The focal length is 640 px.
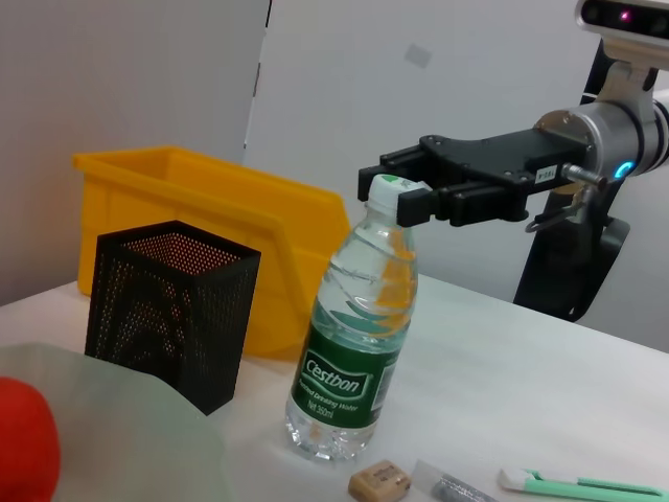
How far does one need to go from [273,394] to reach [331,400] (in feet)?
0.35

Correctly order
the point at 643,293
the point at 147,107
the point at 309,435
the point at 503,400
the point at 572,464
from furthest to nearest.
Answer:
the point at 643,293
the point at 147,107
the point at 503,400
the point at 572,464
the point at 309,435

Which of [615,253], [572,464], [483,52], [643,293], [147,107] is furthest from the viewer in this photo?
[643,293]

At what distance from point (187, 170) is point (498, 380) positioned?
0.35 metres

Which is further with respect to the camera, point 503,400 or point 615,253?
point 615,253

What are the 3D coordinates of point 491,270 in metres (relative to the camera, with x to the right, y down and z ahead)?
(0.215, 0.022, 0.836)

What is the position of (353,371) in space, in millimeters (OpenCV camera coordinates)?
(15, 65, 351)

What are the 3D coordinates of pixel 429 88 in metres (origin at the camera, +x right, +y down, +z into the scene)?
(0.127, -0.206, 0.797)

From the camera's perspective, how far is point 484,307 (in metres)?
0.74

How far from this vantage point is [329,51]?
0.82 metres

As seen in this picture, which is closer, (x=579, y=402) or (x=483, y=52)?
(x=579, y=402)

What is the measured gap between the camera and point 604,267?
177.6 centimetres

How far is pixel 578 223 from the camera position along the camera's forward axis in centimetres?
209.9

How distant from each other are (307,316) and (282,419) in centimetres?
8.0

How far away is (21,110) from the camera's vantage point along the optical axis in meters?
0.52

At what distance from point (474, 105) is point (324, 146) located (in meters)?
0.20

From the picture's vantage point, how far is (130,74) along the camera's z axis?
619 mm

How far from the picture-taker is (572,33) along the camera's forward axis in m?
0.74

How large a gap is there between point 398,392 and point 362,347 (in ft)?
0.57

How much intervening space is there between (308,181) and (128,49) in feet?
1.06

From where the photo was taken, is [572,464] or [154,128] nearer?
[572,464]

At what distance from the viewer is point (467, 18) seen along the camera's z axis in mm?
767

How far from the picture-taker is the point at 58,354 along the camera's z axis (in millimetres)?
342
